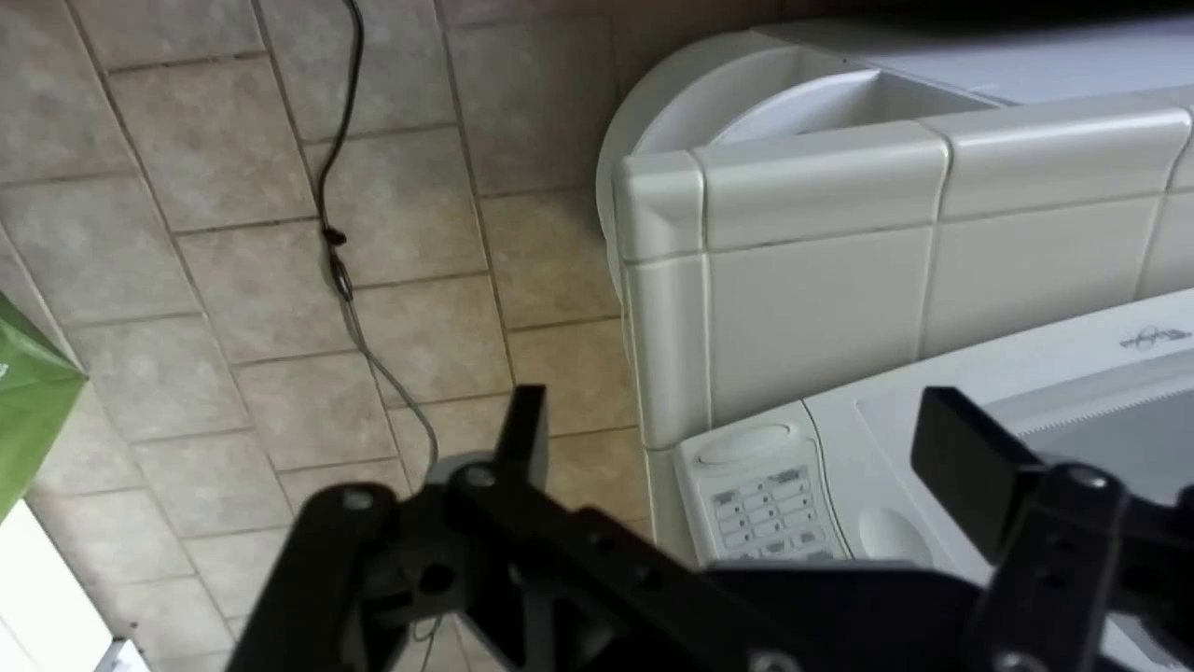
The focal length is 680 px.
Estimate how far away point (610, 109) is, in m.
1.32
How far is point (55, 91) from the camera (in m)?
1.25
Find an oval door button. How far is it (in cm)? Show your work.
Pixel: (748, 444)
Edges: (698, 458), (792, 431)
Size in pixels = sqrt((792 - 698)^2 + (458 - 431)^2) = 98 px
Physical size ≈ 6.7 cm
Depth = focal length * physical size / size in pixels = 680 * 6.7 / 98 = 46.5 cm
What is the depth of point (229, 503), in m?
1.74
